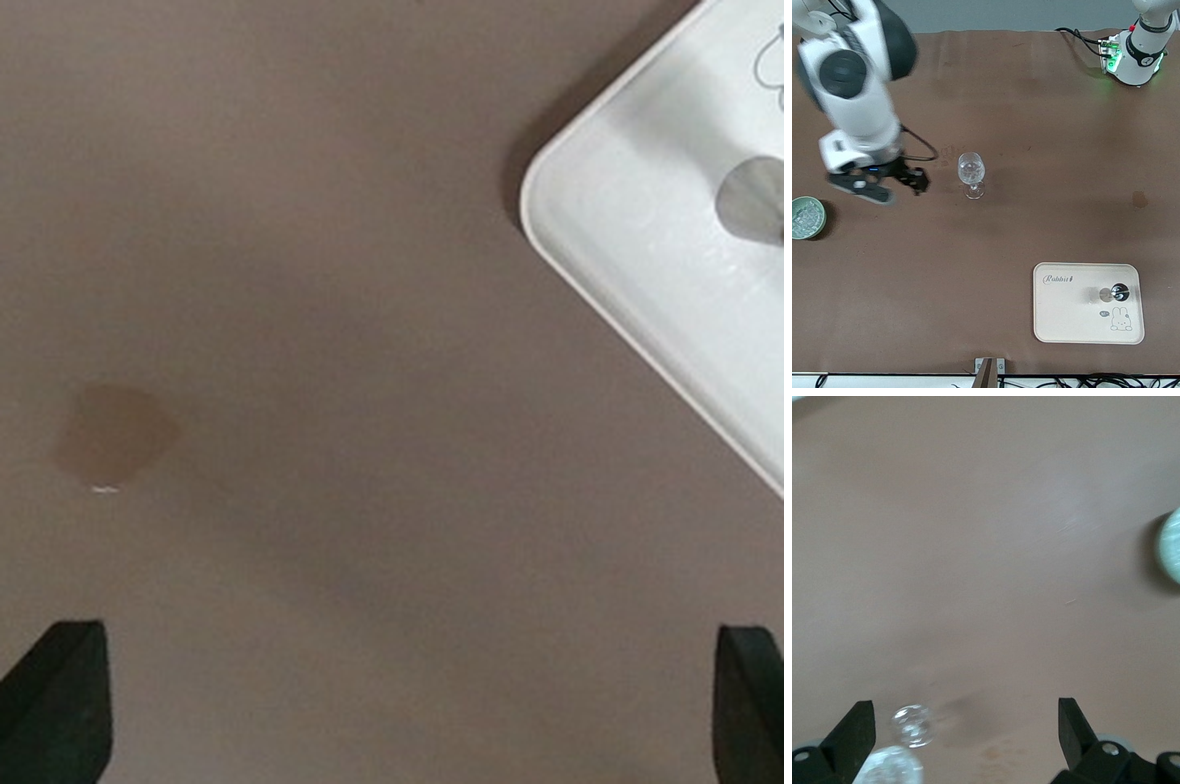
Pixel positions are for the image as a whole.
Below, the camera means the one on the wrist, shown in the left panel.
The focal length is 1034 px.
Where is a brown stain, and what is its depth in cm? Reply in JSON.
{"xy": [118, 433], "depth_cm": 48.6}
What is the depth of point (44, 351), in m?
0.464
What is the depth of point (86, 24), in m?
0.410
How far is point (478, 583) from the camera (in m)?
0.552
